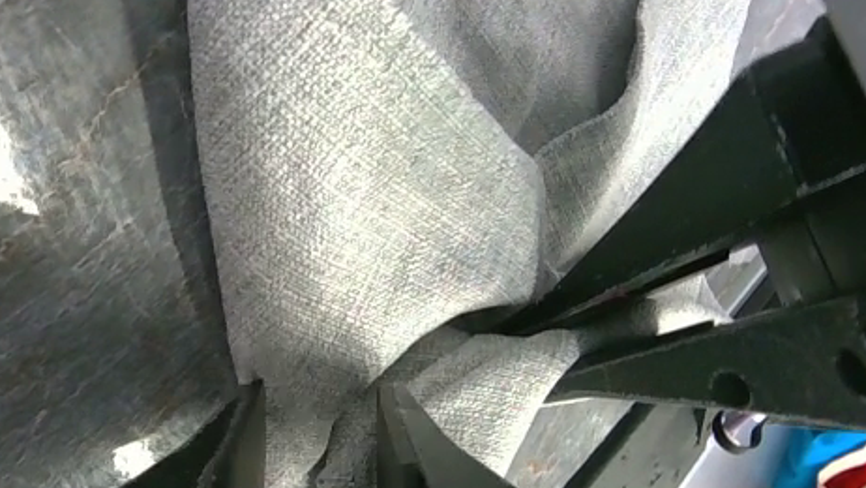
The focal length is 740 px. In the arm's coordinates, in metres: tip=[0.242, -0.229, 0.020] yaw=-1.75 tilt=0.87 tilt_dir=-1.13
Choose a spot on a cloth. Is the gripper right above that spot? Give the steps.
Cloth: at (439, 132)
Where the gripper would land: (319, 400)
Error right in the image ≈ 0.021 m
Error up in the image ≈ 0.053 m
Image right, in the arm's axes = (cos(yaw), sin(yaw)) = (cos(-1.75), sin(-1.75)) = (-0.178, -0.984)
Image up, in the arm's axes = (-sin(yaw), cos(yaw)) = (0.984, -0.178)
Move = error right · image right + error up · image up = 0.021 · (-0.178, -0.984) + 0.053 · (0.984, -0.178) = (0.048, -0.030) m
Goal = tip + move = (0.242, -0.229) + (0.048, -0.030) = (0.290, -0.259) m
Length of the move = √(0.048² + (-0.030)²) = 0.057 m
Lined up (within 0.02 m)? 0.057 ≥ 0.02, so no
